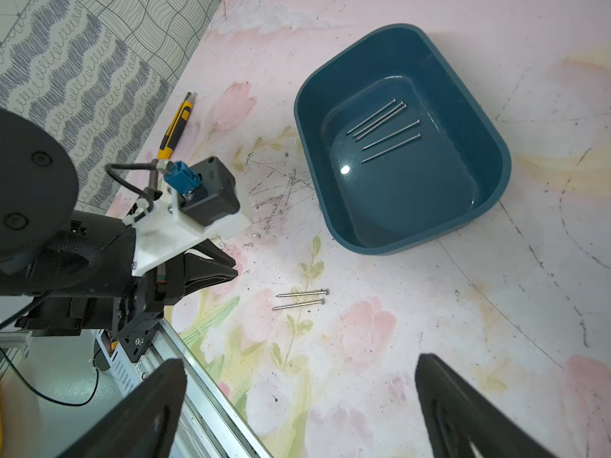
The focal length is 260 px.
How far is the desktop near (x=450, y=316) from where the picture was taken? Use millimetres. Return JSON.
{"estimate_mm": 255}

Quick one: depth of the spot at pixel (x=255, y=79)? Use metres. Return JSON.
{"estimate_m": 0.493}

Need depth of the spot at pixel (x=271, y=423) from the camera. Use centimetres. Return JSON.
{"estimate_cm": 30.2}

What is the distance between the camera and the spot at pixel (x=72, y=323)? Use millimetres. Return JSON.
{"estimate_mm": 377}

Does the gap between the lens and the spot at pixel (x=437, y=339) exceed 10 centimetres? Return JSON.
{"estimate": true}

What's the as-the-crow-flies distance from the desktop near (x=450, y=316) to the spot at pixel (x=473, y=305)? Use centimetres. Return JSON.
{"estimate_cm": 2.3}

